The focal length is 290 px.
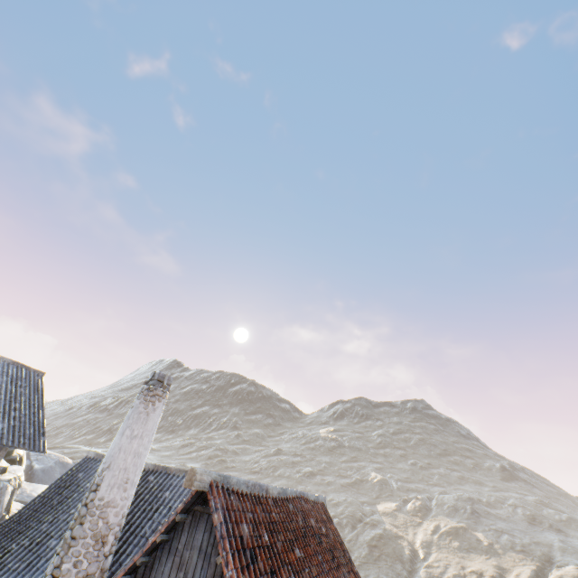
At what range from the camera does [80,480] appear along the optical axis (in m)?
9.62

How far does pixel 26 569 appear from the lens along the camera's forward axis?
7.00 m

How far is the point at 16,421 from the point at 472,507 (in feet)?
200

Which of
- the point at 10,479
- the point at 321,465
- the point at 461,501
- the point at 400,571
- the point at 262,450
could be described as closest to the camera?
the point at 10,479

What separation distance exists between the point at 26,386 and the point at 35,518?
639 cm

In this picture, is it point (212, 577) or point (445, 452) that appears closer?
point (212, 577)

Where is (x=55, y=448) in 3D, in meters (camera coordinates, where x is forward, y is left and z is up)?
(49.84, 40.26, -27.49)

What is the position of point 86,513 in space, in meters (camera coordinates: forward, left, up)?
(5.97, 4.19, -4.64)

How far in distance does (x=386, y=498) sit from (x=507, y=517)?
59.3 feet

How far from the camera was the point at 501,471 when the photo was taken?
69.3m

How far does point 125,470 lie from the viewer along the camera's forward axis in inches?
256

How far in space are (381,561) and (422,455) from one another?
50032 mm

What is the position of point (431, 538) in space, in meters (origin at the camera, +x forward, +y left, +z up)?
(38.12, -18.76, -32.94)

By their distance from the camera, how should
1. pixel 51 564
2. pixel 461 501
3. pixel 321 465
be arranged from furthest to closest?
pixel 321 465
pixel 461 501
pixel 51 564

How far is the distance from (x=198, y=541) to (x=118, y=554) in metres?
3.43

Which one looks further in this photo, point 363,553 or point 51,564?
point 363,553

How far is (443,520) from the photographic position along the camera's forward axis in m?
42.6

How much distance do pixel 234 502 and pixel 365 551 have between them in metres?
40.2

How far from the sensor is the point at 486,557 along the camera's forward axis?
34188 mm

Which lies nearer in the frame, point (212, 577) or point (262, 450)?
point (212, 577)

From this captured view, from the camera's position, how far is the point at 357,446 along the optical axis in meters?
76.1

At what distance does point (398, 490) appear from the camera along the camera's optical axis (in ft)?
174

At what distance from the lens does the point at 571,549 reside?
120 feet
